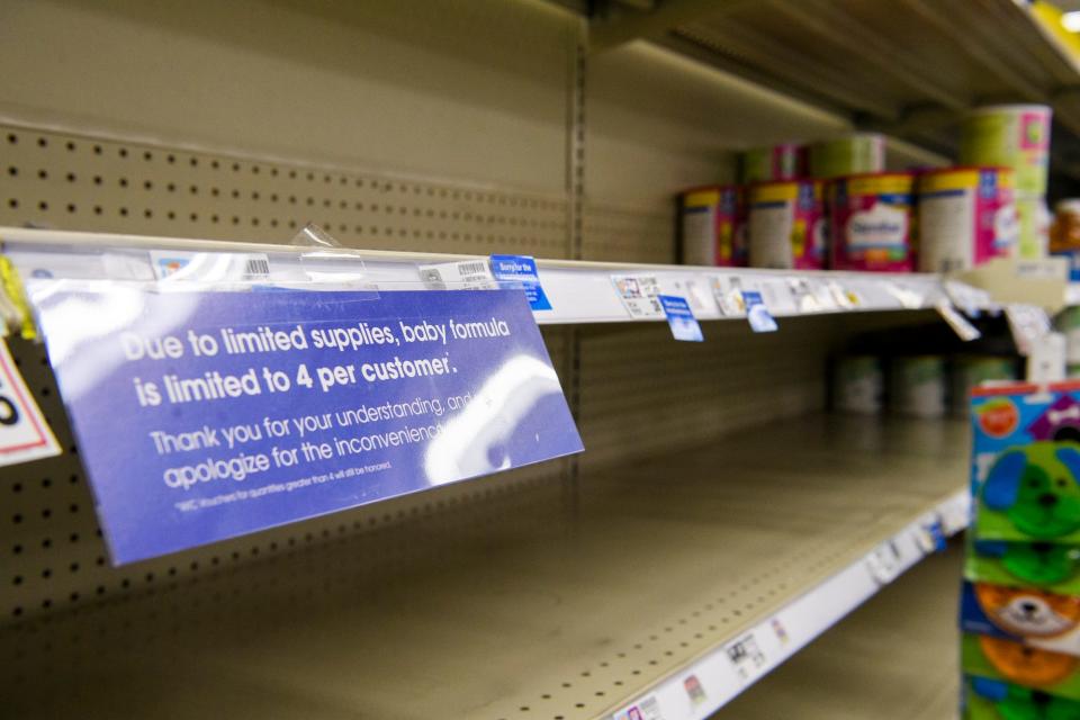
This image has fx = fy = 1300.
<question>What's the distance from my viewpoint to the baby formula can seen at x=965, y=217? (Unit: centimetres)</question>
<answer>179</answer>
